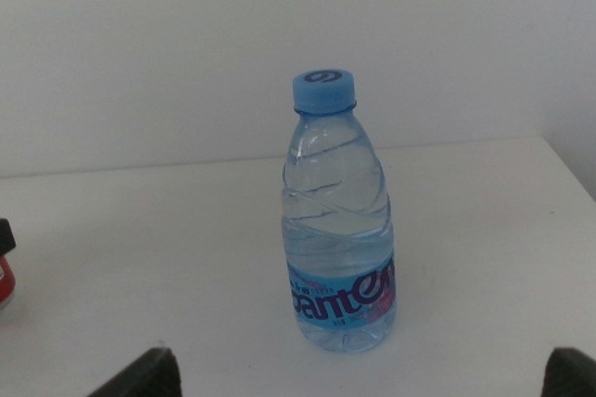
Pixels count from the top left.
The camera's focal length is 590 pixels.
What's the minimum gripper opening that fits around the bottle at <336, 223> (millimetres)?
61 mm
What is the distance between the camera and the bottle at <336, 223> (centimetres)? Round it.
32 cm
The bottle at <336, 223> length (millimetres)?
166 mm
